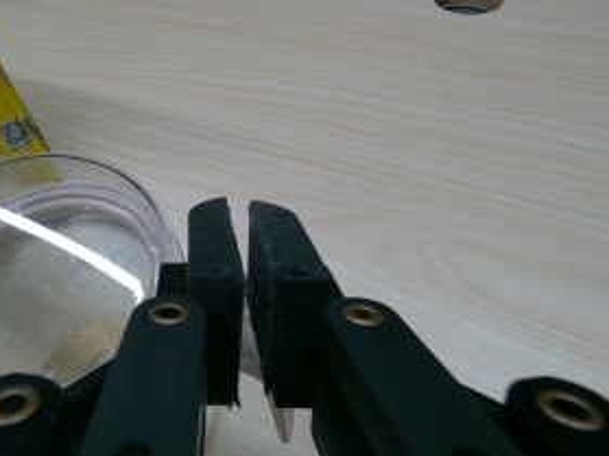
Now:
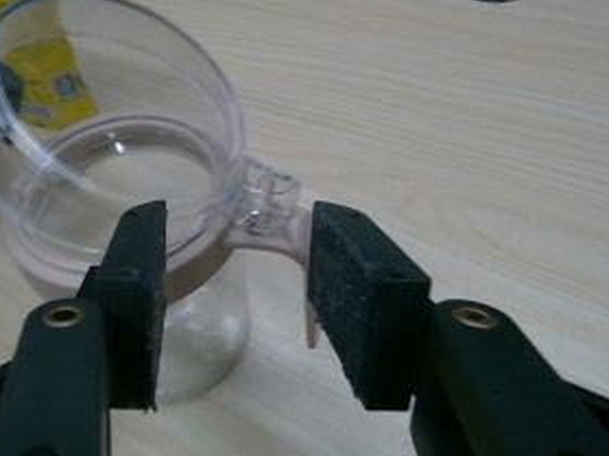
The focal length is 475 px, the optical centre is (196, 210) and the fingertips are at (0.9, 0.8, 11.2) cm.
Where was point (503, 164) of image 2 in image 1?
[489, 199]
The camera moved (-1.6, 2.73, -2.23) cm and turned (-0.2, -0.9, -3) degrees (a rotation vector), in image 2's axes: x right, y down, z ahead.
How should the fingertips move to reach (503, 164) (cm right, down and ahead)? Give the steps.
Same point in image 1: (489, 199)
Lens distortion: small
Without the rotation = (489, 199) rotated by (0.2, 0.9, 3) degrees = (500, 213)
Disparity in y = 213 - 164 = 49 px
Pixels from centre = 213 - 210 = 3 px
Depth = (focal length * move down - pixels from centre * move ahead) / disparity = (475 * 2.73 - 3 * (-2.23)) / 49 = (1296.75 - (-6.69)) / 49 = 1303.44 / 49 = 26.6 cm
Right of the camera = (x - centre x) * depth / focal length = (503 - 196) * 26.6 / 475 = 17.2 cm
Down from the camera = (y - centre y) * depth / focal length = (164 - 210) * 26.6 / 475 = -2.6 cm
Offset = (right, down, depth) - fingertips = (17.2, -2.6, 26.6) - (0.9, 0.8, 11.2) = (16.3, -3.4, 15.4) cm
Would closing now pinch that exact spot? no
